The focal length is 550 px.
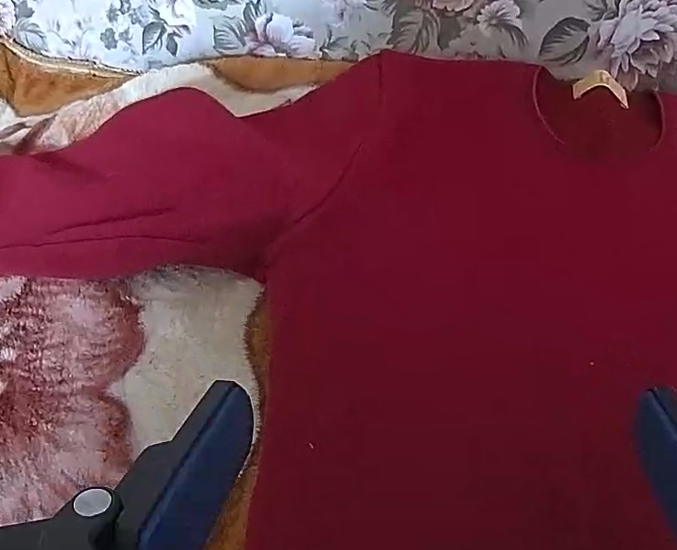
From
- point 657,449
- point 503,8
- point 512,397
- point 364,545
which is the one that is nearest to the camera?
point 657,449

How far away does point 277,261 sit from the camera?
260 mm

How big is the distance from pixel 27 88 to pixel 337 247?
40.3 centimetres

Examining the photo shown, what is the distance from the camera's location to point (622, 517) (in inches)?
6.60

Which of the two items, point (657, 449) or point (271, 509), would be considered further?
point (271, 509)

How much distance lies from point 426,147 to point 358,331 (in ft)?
0.41

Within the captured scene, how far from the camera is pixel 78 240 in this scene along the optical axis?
279 millimetres

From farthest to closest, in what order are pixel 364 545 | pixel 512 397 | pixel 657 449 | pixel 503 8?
1. pixel 503 8
2. pixel 512 397
3. pixel 364 545
4. pixel 657 449

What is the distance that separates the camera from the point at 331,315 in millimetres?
243

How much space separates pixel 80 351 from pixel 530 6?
36.1 cm

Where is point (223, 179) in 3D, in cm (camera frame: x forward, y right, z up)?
(28.4, -6.1, 4.9)

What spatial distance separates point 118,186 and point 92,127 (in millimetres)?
113

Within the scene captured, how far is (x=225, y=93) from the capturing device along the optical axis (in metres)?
0.39

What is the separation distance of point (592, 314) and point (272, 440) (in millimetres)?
148

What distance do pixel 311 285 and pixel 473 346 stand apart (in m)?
0.08

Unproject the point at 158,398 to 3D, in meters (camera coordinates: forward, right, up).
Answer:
(0.239, -0.083, -0.055)

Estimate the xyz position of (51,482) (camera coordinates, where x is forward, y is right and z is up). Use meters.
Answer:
(0.214, -0.133, -0.092)

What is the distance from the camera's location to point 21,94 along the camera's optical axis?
18.10 inches

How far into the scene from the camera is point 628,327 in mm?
220

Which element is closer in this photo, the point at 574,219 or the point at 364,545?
the point at 364,545

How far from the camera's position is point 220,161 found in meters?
0.29

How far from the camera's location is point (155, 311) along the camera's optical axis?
0.885 ft

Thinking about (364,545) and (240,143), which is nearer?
(364,545)
